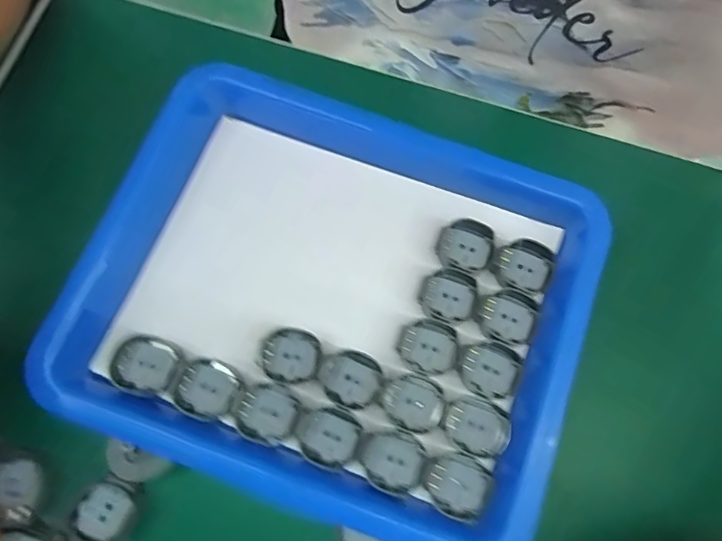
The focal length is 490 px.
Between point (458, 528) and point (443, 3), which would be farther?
point (443, 3)

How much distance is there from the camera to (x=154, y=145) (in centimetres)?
23.8

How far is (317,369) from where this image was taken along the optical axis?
225 millimetres

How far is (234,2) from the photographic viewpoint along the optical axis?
1161mm

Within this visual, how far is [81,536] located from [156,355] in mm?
77

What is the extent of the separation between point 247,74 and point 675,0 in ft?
0.636

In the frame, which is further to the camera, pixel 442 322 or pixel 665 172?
pixel 665 172

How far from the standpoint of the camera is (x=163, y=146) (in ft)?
0.787

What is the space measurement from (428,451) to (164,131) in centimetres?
19.1

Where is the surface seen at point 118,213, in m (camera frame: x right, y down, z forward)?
(-0.109, -0.026, 0.232)

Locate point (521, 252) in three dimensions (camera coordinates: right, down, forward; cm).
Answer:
(7.9, -0.9, 23.6)

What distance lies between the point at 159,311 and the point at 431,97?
0.186m

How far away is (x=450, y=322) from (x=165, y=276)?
0.449 feet

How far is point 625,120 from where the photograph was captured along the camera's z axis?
10.65 inches

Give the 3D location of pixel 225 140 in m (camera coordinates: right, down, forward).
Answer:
(-0.069, -0.067, 0.260)

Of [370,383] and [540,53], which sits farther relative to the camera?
[540,53]

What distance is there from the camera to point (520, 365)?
22.2 centimetres

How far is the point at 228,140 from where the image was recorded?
0.260 metres

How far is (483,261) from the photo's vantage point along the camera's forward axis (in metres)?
0.236

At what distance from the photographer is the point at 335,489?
21.8 cm

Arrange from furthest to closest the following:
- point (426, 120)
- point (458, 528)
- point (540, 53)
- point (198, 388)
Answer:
point (426, 120) > point (540, 53) > point (198, 388) > point (458, 528)

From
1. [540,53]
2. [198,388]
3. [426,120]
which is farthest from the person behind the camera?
[426,120]

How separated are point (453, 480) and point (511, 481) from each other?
0.97 inches
